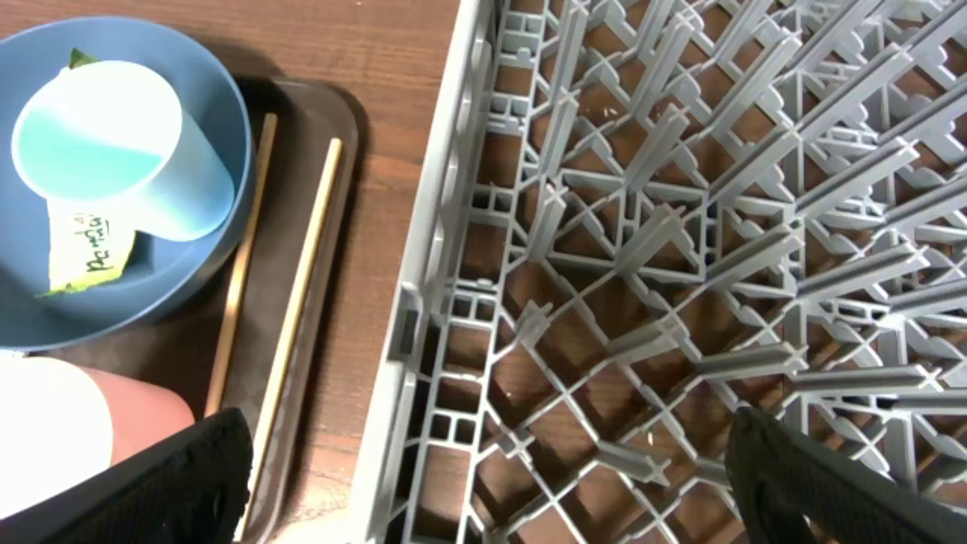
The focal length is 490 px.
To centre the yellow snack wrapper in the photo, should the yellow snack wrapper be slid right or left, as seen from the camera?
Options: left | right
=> right
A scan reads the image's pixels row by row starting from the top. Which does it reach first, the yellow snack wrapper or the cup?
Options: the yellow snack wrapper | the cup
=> the cup
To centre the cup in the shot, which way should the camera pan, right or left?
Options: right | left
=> left
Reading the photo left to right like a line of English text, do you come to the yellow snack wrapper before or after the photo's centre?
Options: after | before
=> before
